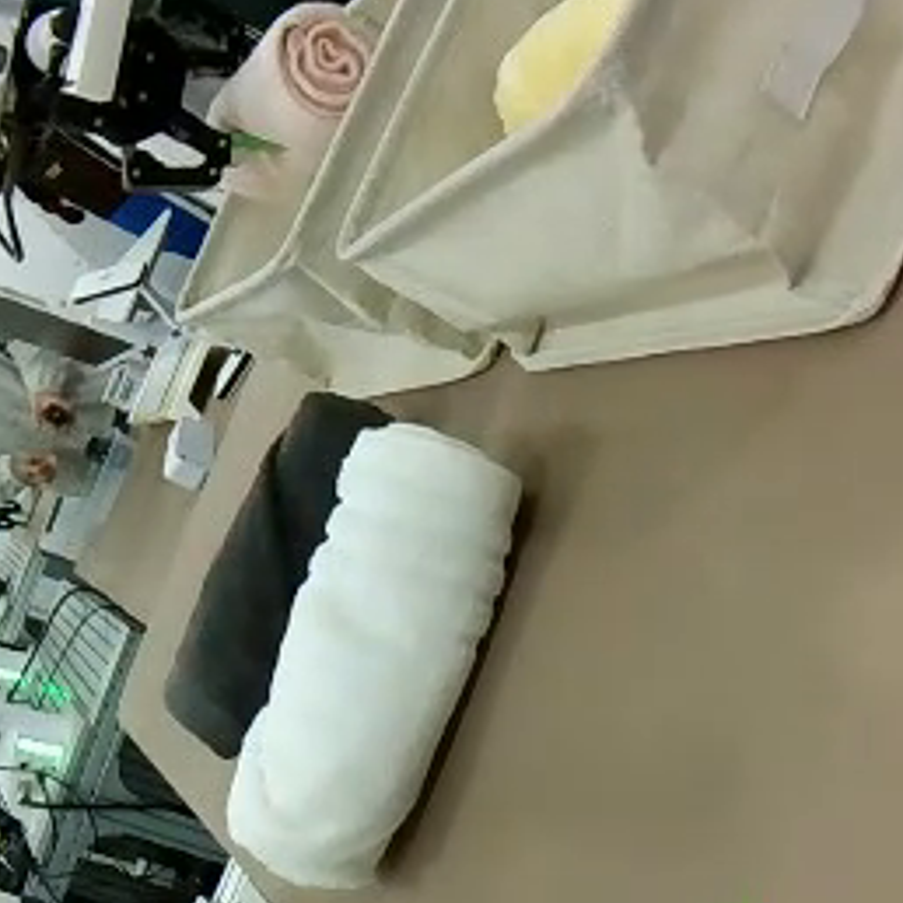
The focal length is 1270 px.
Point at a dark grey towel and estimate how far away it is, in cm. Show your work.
Pixel: (222, 666)
Opposite edges: (194, 732), (342, 399)
Apparent size = √((342 - 194)² + (732 - 399)²) = 364 px
Physical size ≈ 21.0 cm
Distance = focal length × physical size / apparent size = 1270 × 21.0 / 364 = 73.3 cm
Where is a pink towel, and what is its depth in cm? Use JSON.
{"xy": [292, 96], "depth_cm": 69.7}
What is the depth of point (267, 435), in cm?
108.2
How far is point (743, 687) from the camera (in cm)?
40.5
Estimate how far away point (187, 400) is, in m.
2.372
